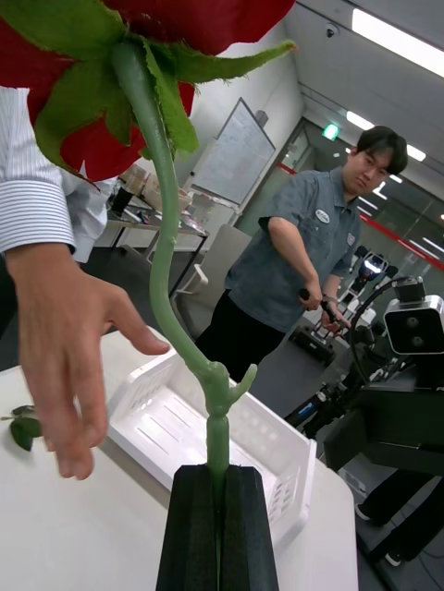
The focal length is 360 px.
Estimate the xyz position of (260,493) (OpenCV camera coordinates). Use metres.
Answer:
(0.011, 0.052, 0.095)

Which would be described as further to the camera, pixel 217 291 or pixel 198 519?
pixel 217 291

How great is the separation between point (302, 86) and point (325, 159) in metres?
1.160

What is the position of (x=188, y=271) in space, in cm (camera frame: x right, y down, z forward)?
(-35.2, -26.3, 402.9)

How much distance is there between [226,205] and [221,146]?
1.083 meters

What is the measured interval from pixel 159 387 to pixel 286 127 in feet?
18.842

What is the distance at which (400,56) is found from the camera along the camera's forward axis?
11.008 feet

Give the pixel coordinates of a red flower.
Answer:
(93, 148)

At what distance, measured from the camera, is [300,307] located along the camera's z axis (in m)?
1.398

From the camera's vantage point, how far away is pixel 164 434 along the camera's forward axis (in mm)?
714

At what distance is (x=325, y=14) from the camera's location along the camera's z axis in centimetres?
344.8

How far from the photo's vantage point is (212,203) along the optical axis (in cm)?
448.1

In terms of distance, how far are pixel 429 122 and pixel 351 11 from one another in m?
1.607

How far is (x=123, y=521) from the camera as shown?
0.520 metres

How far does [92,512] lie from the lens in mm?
508

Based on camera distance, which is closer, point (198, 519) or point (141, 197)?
point (198, 519)

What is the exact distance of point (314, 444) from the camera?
778 millimetres

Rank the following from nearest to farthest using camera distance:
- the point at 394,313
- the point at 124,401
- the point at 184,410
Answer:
the point at 394,313 < the point at 124,401 < the point at 184,410
